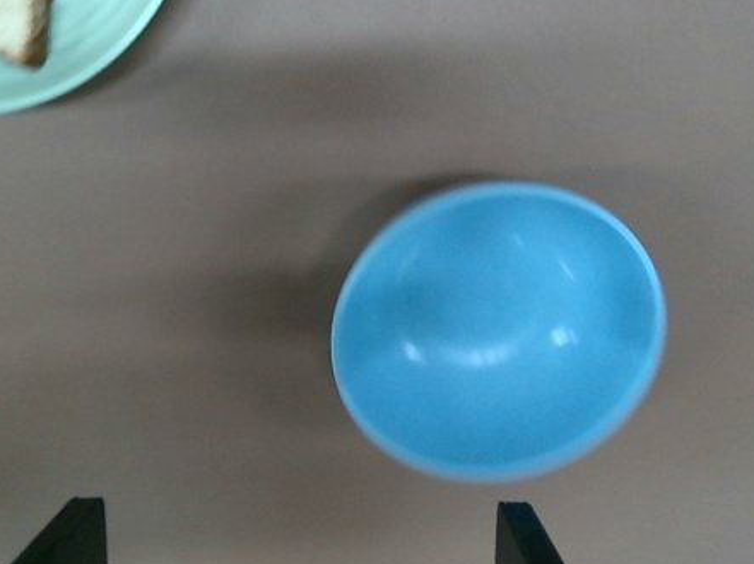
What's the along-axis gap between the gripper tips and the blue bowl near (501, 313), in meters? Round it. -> Around 0.14 m forward.
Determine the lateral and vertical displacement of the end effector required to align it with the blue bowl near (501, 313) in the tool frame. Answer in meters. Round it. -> Move the gripper 0.08 m right and 0.03 m up.
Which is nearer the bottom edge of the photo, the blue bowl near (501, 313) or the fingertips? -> The fingertips are nearer the bottom of the photo than the blue bowl near (501, 313).
